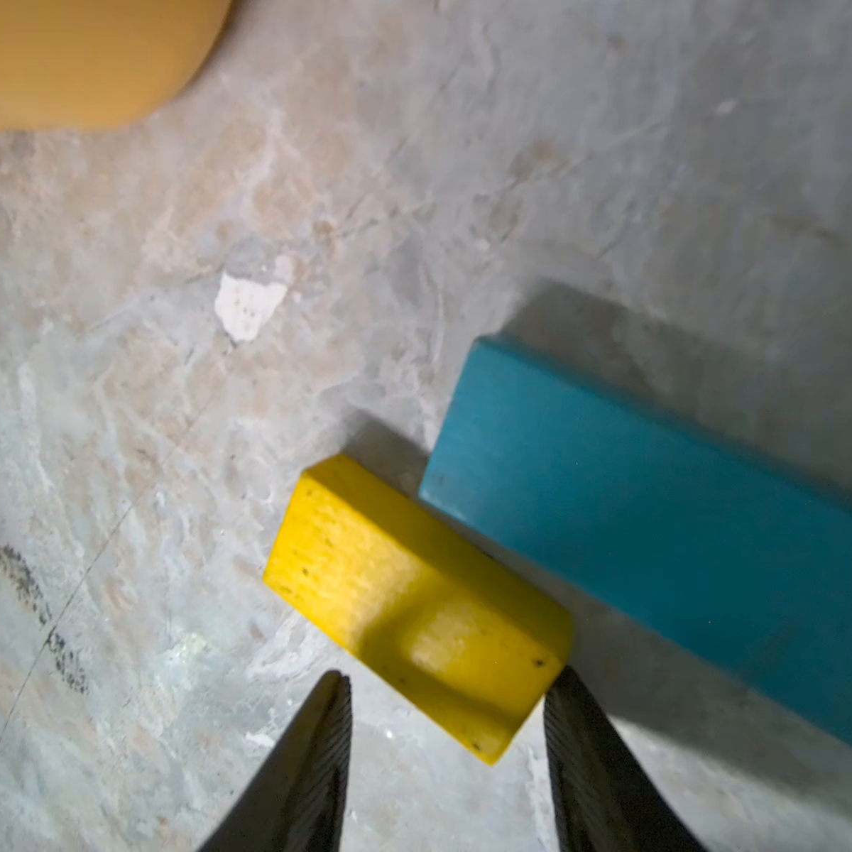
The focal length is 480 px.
1. If the short yellow block at pixel [405, 605] were pushed toward the left edge of the photo, would it get horizontally farther from the teal bar at pixel [777, 576]?
Yes.
2. To slide the teal bar at pixel [777, 576] away from the short yellow block at pixel [405, 605], which way do I push it, right or left, from the camera's view?
Right.
